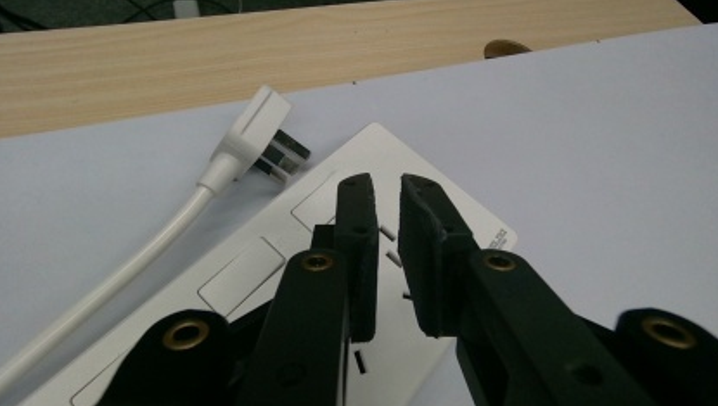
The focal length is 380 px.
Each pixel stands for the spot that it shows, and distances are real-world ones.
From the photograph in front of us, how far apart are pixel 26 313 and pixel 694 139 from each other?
14.62 inches

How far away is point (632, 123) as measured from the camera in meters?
0.243

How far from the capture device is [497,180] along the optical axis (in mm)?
201

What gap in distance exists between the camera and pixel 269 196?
17.6cm

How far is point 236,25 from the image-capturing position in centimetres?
25.6

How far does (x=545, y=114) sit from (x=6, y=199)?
27.9 cm

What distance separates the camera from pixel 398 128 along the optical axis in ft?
0.682

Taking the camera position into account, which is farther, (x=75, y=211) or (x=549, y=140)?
(x=549, y=140)

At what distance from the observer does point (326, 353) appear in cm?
5.3

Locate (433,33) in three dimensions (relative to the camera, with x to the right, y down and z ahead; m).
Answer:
(0.058, -0.132, 0.291)

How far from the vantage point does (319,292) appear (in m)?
0.065

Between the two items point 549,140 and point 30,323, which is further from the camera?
point 549,140

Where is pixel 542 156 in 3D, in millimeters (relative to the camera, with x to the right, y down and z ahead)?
(106, -27, 215)

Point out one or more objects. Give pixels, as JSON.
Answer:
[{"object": "thick white cord", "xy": [123, 273]}]

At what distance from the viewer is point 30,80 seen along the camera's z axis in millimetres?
207

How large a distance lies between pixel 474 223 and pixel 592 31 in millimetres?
286

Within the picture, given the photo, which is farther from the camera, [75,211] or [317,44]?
[317,44]

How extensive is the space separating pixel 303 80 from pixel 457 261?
19.8cm
